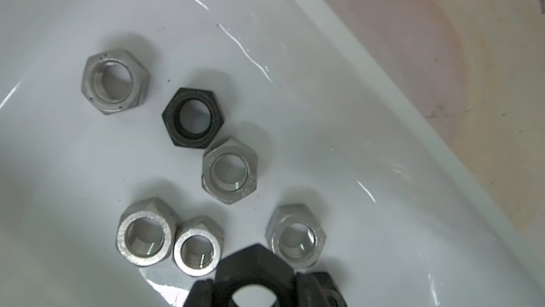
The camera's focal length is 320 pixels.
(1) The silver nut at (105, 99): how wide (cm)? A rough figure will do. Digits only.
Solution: 3
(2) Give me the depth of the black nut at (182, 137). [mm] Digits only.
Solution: 136
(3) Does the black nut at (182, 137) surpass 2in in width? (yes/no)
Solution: no
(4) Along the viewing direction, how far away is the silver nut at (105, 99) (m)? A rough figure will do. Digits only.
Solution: 0.13
